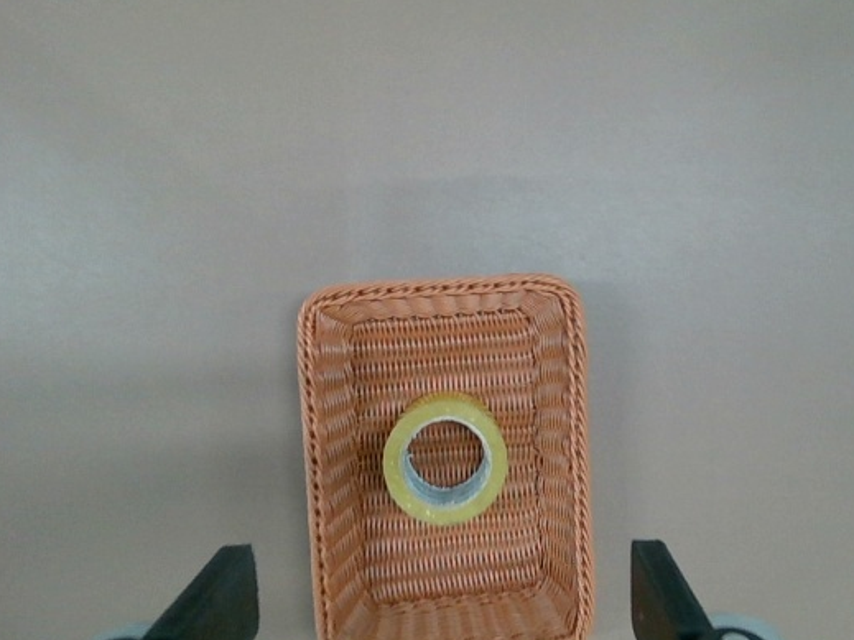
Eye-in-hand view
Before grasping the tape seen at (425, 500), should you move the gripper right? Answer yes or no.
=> No.
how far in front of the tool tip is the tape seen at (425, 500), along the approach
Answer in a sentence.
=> The tape seen at (425, 500) lies ahead of the gripper tips, along the gripper axis, by 0.394 m.
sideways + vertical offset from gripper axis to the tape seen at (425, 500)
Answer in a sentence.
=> Aligning the claw with the tape seen at (425, 500) in the end effector's frame takes 0.040 m to the left and 0.148 m down.
